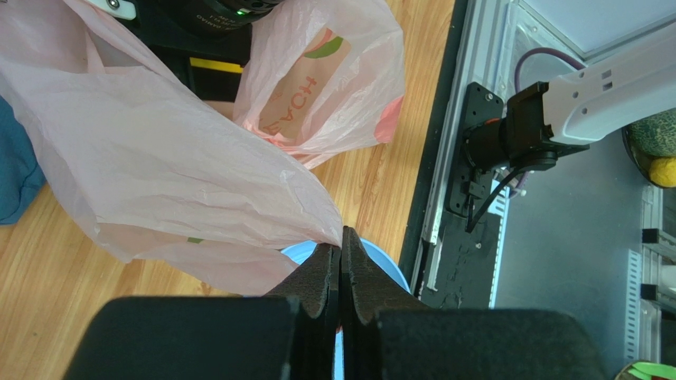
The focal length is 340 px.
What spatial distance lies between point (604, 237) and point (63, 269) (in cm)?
77.4

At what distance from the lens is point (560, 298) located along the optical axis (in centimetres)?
53.5

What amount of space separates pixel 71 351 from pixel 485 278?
455mm

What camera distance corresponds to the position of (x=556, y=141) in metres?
0.346

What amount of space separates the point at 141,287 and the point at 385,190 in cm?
27.2

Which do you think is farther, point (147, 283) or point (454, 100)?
point (454, 100)

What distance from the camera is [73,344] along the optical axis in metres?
0.269

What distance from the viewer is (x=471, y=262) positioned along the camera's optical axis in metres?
0.459

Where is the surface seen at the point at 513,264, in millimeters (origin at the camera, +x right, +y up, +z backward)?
(248, -104, -497)

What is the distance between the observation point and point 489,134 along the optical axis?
43.5 centimetres

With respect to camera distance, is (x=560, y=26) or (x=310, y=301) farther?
(x=560, y=26)

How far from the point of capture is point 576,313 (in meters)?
0.549

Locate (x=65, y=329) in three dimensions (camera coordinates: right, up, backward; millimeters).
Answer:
(-219, -108, -268)

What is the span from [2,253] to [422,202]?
0.412 metres

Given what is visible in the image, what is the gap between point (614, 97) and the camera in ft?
0.933

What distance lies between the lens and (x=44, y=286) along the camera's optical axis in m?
0.265

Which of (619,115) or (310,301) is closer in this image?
(310,301)

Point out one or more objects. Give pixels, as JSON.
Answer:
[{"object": "bag", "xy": [159, 150]}]
